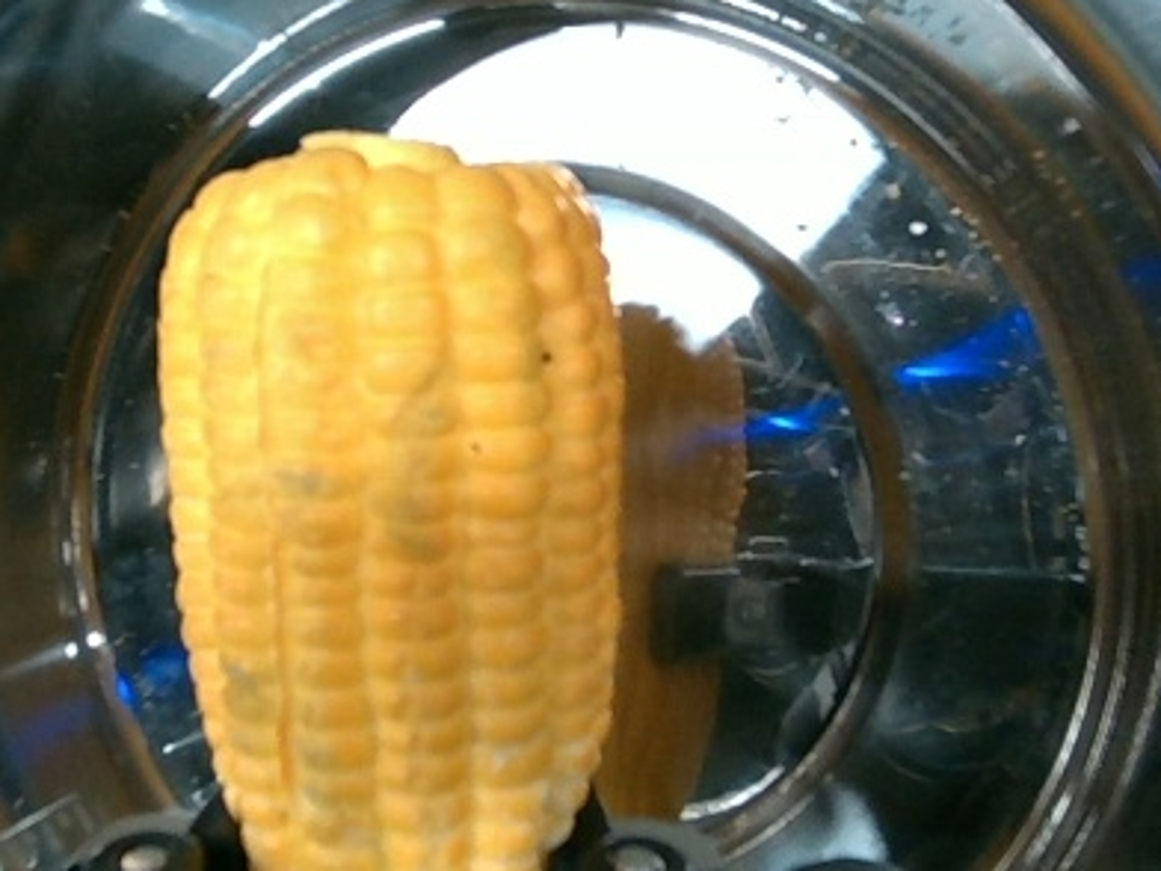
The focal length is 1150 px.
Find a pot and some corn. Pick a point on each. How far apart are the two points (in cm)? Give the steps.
Pot: at (964, 78), depth: about 15.8 cm
Corn: at (392, 395), depth: about 10.1 cm
Offset across the image: about 8.5 cm
Depth offset = 15.8 - 10.1 = 5.7 cm
Distance = sqrt(offset across the image^2 + depth offset^2) = sqrt(8.5^2 + 5.7^2) = 10.2 cm
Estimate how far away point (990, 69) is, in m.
0.152
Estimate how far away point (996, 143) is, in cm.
15.9
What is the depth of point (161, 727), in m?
0.229
